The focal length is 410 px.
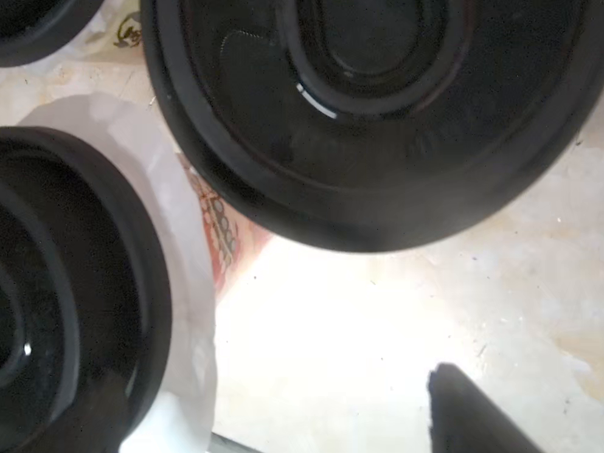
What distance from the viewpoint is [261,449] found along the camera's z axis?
30.7 centimetres

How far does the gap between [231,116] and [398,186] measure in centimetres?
3.3

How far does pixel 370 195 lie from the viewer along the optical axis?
0.07 metres

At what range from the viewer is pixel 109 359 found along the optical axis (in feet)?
0.32

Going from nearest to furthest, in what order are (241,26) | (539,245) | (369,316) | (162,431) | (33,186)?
1. (241,26)
2. (33,186)
3. (162,431)
4. (539,245)
5. (369,316)

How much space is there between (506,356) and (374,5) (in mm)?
244

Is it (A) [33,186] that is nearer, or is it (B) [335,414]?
(A) [33,186]

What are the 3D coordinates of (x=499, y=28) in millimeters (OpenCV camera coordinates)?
(32, -30, 65)

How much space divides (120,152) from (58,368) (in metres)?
0.05

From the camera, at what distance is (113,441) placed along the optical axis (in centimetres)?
9.5

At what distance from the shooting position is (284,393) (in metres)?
0.30

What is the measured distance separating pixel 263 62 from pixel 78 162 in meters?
0.05

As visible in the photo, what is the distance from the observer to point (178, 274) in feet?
0.34

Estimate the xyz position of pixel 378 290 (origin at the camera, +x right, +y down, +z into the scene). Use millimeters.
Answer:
(47, 36, 269)

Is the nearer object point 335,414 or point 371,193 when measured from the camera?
point 371,193

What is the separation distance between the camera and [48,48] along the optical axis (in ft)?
0.35

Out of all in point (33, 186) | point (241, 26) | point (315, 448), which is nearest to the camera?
point (241, 26)

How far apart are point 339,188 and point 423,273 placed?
0.20 m

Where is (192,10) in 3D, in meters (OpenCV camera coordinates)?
(-0.020, -0.036, 0.068)

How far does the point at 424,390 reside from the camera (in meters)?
0.27

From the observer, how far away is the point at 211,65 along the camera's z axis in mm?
71

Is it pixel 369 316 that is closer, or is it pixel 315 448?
pixel 369 316

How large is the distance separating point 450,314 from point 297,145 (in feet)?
0.71
